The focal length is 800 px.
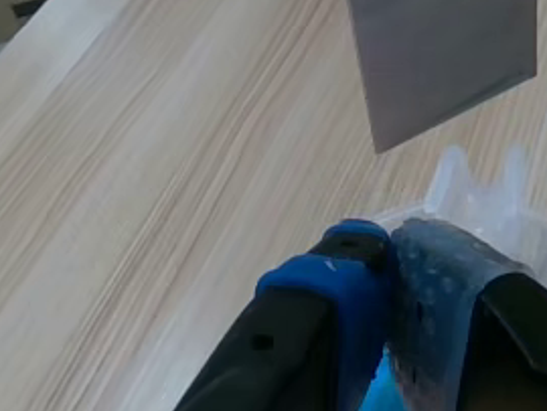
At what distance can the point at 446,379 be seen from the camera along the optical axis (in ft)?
0.306

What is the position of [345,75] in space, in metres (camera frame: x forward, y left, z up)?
(0.457, -0.041, 0.073)

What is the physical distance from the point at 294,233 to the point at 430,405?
0.930 feet

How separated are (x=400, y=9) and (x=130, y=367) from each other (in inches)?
9.17

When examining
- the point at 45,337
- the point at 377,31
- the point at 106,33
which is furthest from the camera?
the point at 106,33

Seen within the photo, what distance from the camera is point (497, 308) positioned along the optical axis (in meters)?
0.082

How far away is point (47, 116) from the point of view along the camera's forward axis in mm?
504

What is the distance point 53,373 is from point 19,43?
30.0 centimetres

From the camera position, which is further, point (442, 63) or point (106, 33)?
point (106, 33)

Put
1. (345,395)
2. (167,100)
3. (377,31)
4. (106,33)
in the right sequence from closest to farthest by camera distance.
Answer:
(345,395) → (377,31) → (167,100) → (106,33)

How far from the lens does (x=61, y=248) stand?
41.6 cm

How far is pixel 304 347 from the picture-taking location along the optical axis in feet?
0.252

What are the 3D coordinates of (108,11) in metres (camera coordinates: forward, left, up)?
(0.575, 0.115, 0.135)

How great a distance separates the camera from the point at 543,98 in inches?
15.85

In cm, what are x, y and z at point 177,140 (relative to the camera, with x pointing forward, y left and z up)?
(45.4, 5.3, 3.6)

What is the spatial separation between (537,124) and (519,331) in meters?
0.334

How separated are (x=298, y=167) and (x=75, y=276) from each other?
125mm

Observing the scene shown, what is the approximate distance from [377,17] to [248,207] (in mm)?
243

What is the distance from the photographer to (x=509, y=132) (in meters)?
0.392

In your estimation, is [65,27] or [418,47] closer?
[418,47]

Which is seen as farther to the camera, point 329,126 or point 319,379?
point 329,126

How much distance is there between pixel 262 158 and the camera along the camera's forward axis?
424 millimetres

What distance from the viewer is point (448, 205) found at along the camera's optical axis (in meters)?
0.259
